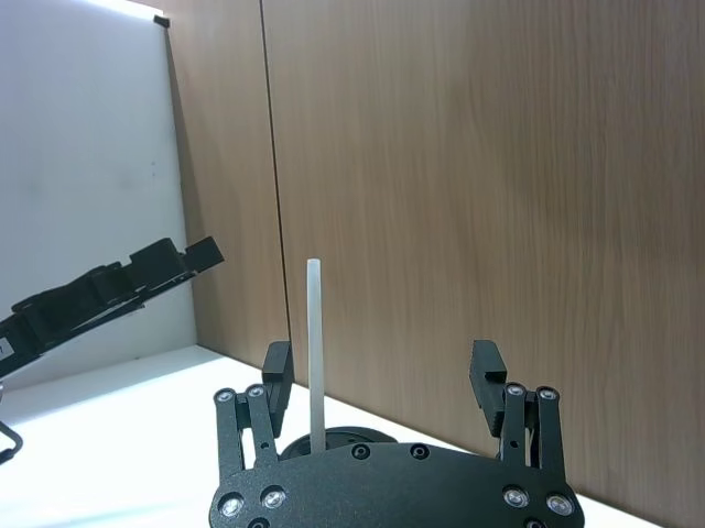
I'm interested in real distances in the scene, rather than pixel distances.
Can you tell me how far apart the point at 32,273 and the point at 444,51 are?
28.26 inches

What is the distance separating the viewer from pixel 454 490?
111 mm

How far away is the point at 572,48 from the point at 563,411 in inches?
11.32

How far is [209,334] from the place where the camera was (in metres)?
0.88

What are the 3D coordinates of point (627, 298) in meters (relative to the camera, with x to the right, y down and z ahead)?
(0.199, 0.025, 0.313)

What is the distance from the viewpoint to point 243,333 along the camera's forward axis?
768 millimetres

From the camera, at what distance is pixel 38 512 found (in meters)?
0.40

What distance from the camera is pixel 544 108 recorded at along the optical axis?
0.34 meters

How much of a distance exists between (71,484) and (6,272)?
416 millimetres

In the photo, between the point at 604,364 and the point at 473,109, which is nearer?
the point at 604,364

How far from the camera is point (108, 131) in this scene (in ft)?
2.51

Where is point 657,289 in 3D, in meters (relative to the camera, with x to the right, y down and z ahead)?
(0.210, 0.018, 0.298)

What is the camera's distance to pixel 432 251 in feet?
1.44

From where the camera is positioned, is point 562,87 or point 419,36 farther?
point 419,36

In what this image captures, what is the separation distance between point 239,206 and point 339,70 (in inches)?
11.99

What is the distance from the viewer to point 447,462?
11.8 centimetres

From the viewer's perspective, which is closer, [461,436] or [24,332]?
[24,332]

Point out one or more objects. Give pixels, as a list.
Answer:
- straw [316, 352]
